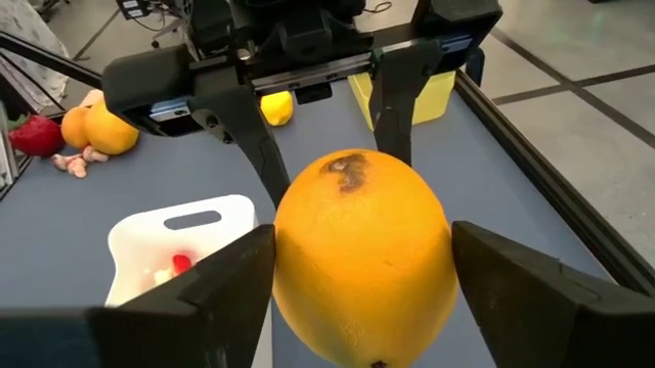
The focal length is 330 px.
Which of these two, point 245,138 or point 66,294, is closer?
point 245,138

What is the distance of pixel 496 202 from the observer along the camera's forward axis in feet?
1.187

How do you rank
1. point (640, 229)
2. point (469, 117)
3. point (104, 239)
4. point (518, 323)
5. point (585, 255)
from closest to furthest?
1. point (518, 323)
2. point (585, 255)
3. point (104, 239)
4. point (469, 117)
5. point (640, 229)

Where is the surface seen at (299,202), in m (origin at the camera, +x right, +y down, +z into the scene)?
(-0.009, 0.006, 0.106)

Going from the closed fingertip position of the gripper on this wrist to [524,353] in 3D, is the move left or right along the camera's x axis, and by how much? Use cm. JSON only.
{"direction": "right", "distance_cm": 3.3}

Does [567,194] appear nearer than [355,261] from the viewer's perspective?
No

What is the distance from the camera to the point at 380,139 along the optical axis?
16.9 centimetres

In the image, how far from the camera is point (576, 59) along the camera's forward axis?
2.048 meters

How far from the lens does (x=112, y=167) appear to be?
516 millimetres

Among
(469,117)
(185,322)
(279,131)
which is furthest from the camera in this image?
(279,131)

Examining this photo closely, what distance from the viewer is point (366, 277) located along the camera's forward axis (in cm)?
9.2

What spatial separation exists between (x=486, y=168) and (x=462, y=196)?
0.188ft

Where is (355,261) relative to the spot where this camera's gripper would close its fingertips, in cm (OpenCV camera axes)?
(-0.3, 0.3, -1.6)

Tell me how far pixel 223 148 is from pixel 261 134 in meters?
0.377

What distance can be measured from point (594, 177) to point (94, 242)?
173.2cm

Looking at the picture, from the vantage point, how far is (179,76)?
145mm

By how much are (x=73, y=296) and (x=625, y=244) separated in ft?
1.796

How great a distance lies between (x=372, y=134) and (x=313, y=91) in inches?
11.80

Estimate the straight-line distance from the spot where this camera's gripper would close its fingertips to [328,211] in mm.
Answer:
17

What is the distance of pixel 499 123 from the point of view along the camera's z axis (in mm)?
429

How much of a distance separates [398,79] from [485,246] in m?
0.095

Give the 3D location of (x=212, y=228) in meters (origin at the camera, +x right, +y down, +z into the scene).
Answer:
(-0.116, 0.046, 0.335)

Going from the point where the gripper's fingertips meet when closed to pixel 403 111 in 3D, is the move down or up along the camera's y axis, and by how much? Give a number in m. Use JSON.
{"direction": "up", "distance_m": 0.053}

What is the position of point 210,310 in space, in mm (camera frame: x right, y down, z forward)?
(-22, 24, 61)

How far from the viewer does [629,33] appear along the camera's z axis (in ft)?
7.164

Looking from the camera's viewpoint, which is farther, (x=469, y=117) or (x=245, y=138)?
(x=469, y=117)

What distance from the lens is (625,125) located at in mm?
1585
